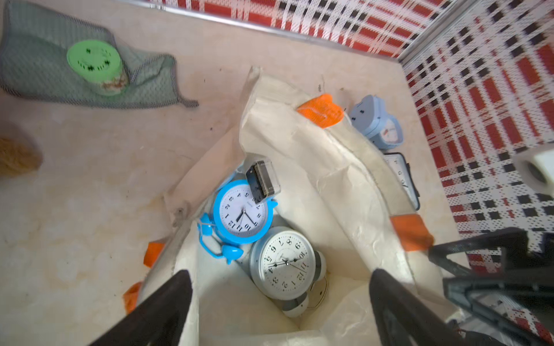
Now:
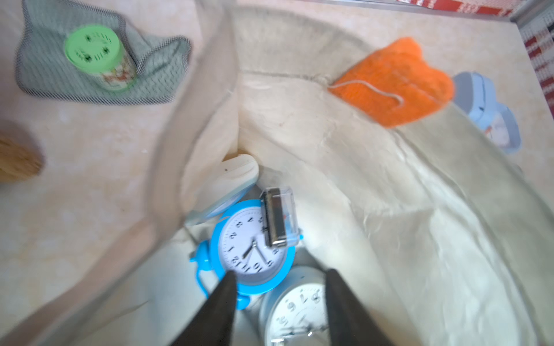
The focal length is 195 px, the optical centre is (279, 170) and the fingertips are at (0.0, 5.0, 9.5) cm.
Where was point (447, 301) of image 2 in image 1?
[357, 210]
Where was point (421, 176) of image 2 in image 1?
[340, 150]
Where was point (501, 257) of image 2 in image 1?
[375, 182]
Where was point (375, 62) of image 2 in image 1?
[315, 101]
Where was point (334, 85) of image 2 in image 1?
[298, 108]
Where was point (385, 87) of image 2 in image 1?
[319, 111]
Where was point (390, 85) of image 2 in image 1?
[321, 110]
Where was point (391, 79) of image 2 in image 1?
[321, 108]
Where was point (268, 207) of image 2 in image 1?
[258, 172]
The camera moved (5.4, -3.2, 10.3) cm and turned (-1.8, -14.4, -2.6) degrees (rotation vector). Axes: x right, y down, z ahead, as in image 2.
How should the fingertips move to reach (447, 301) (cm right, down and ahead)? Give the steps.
Match in image 1: (357, 210)
Lens distortion: small
With the camera's turn undone = (357, 210) rotated by (1.8, 14.4, 2.6) degrees = (419, 214)
Disparity in y = 214 - 301 = -87 px
Pixels from centre = 214 - 170 = 44 px
Depth = (focal length * move down - pixels from centre * move ahead) / disparity = (195 * (-3.2) - 44 * 10.3) / (-87) = (-624 - 453.2) / (-87) = -1077.2 / (-87) = 12.4 cm
Right of the camera: about 10.7 cm
Down from the camera: about 7.8 cm
From the fingertips = (right, down, depth) - fingertips = (10.7, 7.8, 12.4) - (0.0, 5.0, 9.5) = (10.7, 2.8, 2.9) cm
Would the fingertips close on that exact spot? no
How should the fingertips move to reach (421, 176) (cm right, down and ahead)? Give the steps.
Match in image 1: (340, 150)
Lens distortion: small, but non-square pixels can throw off triangulation
Estimated depth: about 11.5 cm
Right of the camera = (x - centre x) * depth / focal length = (421 - 279) * 11.5 / 195 = 8.4 cm
Down from the camera = (y - centre y) * depth / focal length = (176 - 170) * 11.5 / 195 = 0.4 cm
From the fingertips = (right, down, depth) - fingertips = (8.4, 0.4, 11.5) - (0.0, 5.0, 9.5) = (8.4, -4.6, 2.0) cm
Would the fingertips close on that exact spot? no
